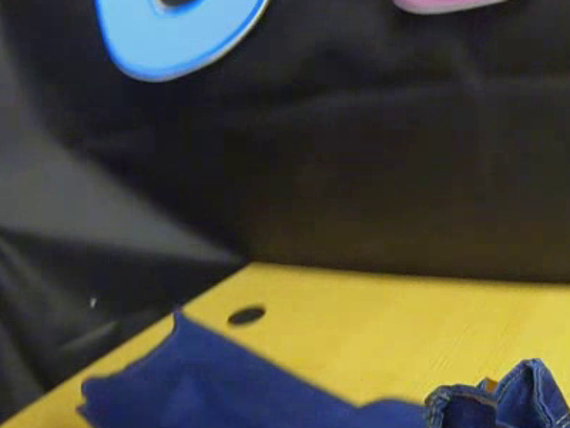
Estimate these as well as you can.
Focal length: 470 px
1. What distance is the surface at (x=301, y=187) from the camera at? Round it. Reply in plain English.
Roughly 55 cm from the viewpoint.
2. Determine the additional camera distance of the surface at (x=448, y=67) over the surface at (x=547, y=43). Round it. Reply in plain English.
7 cm farther.
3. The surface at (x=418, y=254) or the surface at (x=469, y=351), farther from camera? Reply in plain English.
The surface at (x=418, y=254).
